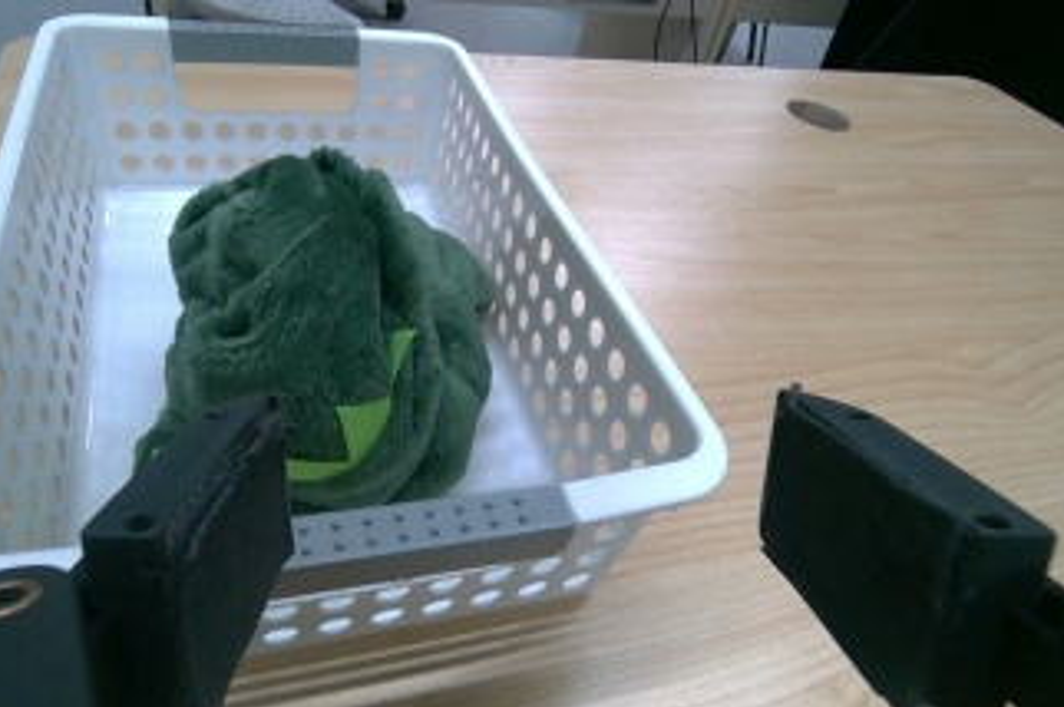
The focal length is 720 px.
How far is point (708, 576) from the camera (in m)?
0.237
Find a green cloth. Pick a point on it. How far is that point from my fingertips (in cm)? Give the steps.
Where the fingertips would meet: at (514, 444), depth ≈ 11.4 cm
Green cloth: at (332, 292), depth ≈ 16.7 cm
Ahead = object depth - fingertip depth = 16.7 - 11.4 = 5.3 cm
Right of the fingertips ≈ -3.8 cm
Down from the fingertips ≈ -3.2 cm
Total distance = √(ahead² + right² + down²) = √(5.3² + (-3.8)² + (-3.2)²) = 7.3 cm
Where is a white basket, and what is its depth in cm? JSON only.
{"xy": [599, 447], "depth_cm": 21.9}
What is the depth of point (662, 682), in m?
0.209
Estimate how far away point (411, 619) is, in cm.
20.1
